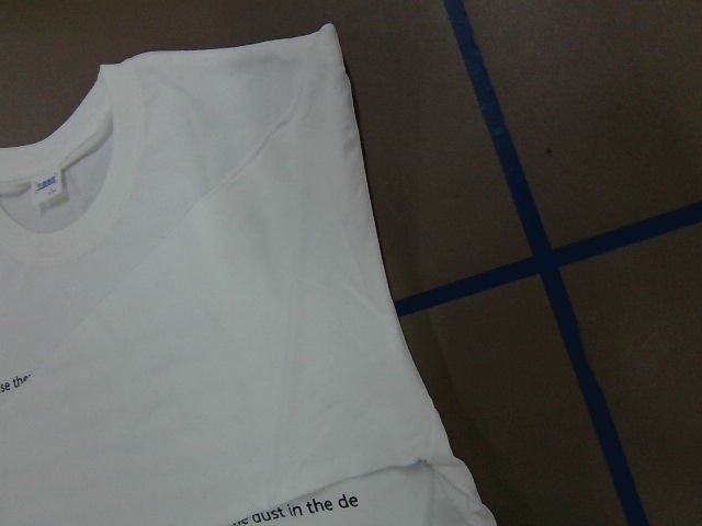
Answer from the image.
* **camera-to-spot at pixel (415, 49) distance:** 30.2cm
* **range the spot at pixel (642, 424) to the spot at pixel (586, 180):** 13.2cm
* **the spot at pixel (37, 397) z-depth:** 40.3cm
